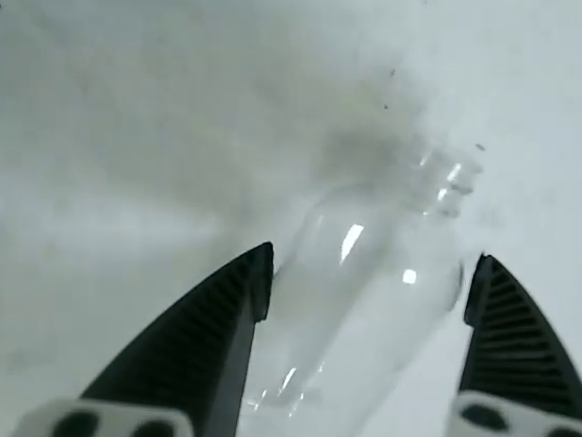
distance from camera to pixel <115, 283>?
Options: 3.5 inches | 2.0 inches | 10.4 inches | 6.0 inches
6.0 inches

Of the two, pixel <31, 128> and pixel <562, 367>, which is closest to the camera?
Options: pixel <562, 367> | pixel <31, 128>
pixel <562, 367>

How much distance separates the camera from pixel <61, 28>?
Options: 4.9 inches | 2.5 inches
4.9 inches

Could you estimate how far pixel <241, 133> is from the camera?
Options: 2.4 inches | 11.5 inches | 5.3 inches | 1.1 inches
5.3 inches

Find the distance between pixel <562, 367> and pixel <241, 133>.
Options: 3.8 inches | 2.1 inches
3.8 inches

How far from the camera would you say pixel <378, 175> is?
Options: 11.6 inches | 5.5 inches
5.5 inches

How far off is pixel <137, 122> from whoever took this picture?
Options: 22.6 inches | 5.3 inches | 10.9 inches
5.3 inches

